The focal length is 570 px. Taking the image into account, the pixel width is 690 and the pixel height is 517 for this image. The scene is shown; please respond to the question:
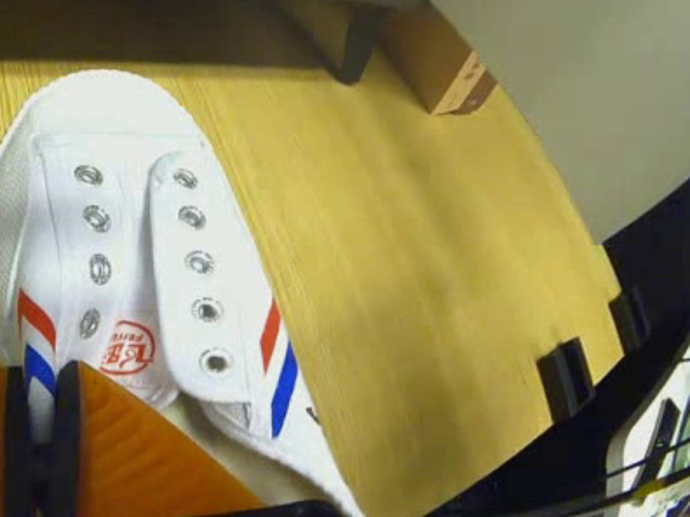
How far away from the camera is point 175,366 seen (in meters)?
0.143

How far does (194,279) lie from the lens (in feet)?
0.526

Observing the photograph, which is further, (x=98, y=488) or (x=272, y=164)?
(x=272, y=164)

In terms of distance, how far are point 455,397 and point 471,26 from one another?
0.263 meters

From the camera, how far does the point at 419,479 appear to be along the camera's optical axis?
33.8 cm

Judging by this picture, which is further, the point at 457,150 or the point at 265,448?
the point at 457,150

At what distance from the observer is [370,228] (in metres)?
0.392

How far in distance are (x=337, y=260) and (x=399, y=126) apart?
0.168 metres

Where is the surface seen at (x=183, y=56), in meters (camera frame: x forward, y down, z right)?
(0.363, -0.164, -0.110)

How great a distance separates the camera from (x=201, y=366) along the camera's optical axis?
0.479 ft

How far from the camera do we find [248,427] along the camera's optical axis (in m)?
0.144

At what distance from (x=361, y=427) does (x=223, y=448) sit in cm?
19.6

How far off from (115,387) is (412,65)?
0.446m

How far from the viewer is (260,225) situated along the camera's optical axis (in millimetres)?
339

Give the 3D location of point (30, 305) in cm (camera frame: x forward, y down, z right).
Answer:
(13.2, 1.7, -8.1)

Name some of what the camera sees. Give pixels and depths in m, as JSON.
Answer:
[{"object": "cardboard box", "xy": [438, 60], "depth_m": 0.463}, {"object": "white shoe", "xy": [128, 242], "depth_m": 0.156}]

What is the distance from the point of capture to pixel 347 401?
0.327 m
